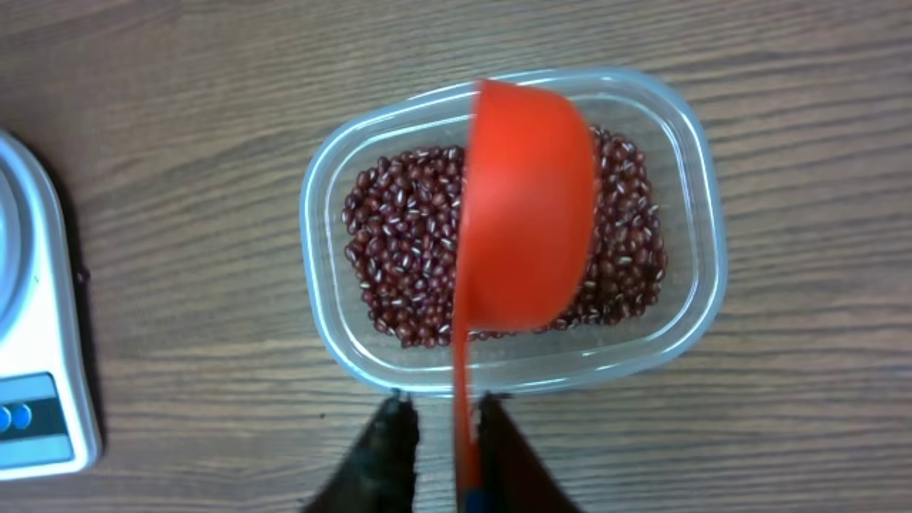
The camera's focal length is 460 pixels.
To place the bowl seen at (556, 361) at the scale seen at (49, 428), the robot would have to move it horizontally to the left in the image.
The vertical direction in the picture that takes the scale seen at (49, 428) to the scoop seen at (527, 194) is up.
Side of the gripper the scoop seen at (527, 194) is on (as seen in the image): right
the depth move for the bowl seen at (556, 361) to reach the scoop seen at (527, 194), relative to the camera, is closer
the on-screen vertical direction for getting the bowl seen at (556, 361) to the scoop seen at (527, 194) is up
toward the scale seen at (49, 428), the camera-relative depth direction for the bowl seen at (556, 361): farther
